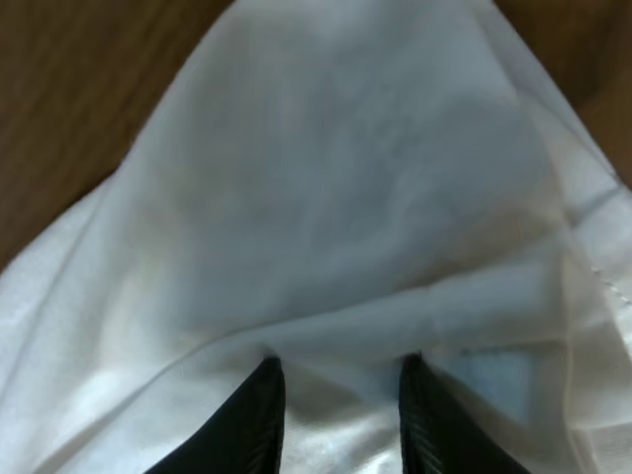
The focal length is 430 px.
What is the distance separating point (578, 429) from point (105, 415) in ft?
0.364

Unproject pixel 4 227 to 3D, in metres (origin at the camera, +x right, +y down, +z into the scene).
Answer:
(-0.082, -0.003, 0.118)

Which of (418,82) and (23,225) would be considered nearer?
(418,82)

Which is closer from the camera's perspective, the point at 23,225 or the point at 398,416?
the point at 398,416

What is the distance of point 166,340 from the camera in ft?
0.340

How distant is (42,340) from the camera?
0.114 meters

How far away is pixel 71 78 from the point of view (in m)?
0.101

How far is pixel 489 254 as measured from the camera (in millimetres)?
79

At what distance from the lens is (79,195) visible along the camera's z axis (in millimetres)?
108

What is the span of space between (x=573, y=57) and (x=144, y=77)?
3.39 inches

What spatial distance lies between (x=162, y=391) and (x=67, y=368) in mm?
27

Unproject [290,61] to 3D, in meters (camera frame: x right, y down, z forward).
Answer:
(-0.005, -0.034, 0.083)

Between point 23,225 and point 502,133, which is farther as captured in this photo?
point 23,225

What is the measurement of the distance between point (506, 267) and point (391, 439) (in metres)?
0.046

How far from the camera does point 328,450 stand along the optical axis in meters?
0.098

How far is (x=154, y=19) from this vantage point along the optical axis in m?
0.092

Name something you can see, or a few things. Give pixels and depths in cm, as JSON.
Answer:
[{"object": "cloth", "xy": [361, 173], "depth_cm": 8.4}]

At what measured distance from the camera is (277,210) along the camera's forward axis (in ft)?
0.294
